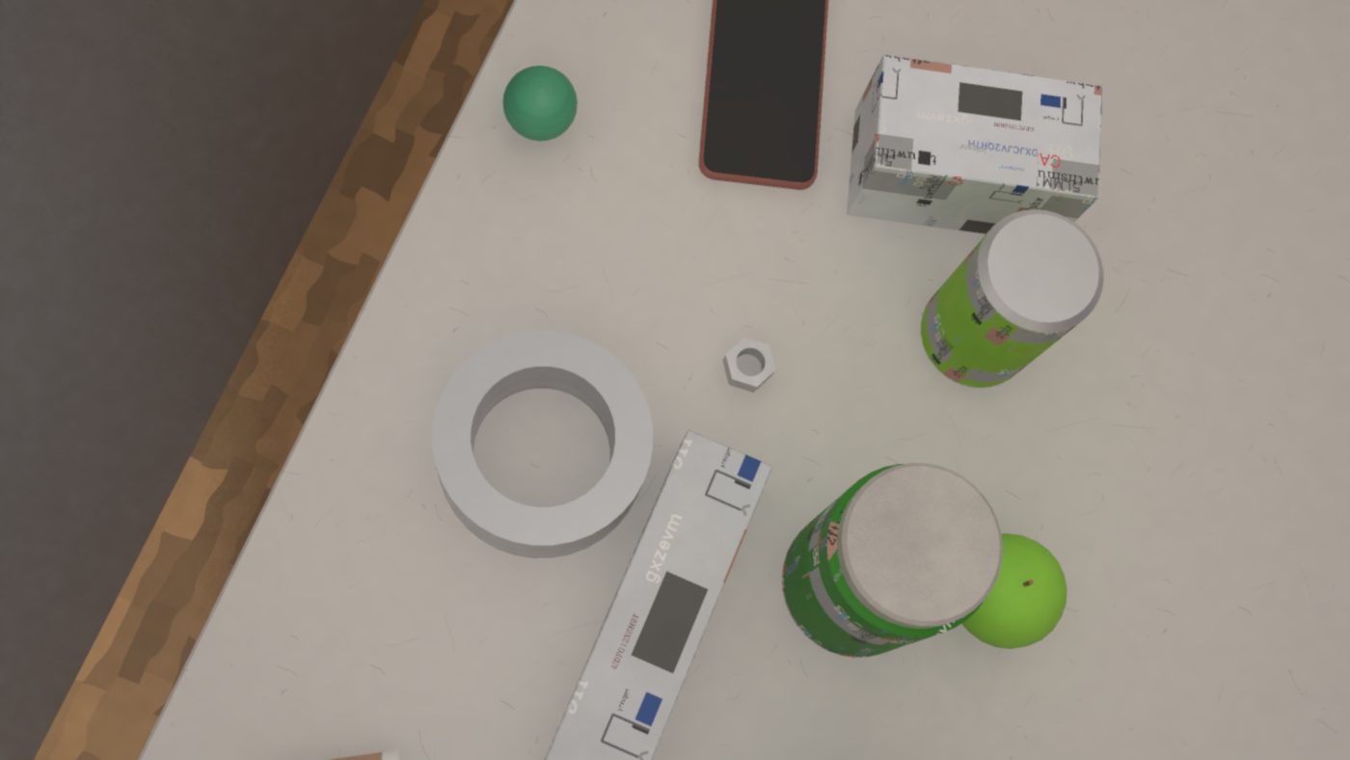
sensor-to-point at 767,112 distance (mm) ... 905
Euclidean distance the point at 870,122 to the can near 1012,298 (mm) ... 153
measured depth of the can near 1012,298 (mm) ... 768
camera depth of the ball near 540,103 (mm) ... 856
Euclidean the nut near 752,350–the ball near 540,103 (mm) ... 183
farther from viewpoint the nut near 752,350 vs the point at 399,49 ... point at 399,49
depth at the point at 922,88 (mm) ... 844
